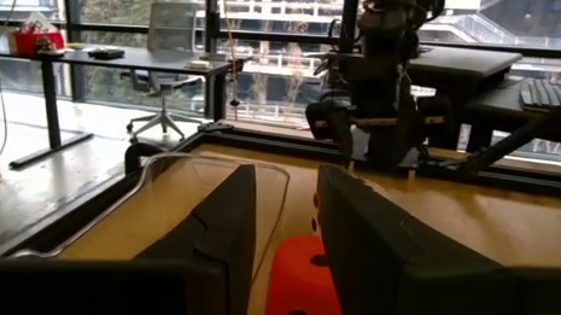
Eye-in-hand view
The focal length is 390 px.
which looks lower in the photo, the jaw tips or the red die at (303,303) In the photo, the red die at (303,303) appears lower than the jaw tips.
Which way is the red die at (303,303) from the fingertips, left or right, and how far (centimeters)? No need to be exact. Centering the tool tip on the red die at (303,303) calls for a sideways translation of 4 centimeters to the right.
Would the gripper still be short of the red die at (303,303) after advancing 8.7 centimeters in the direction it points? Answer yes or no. yes
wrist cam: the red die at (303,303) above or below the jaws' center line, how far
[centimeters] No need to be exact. Seen from the wrist camera, the red die at (303,303) sits off the gripper axis vertically, at 20 centimeters down.
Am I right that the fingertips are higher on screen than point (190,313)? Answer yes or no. Yes.
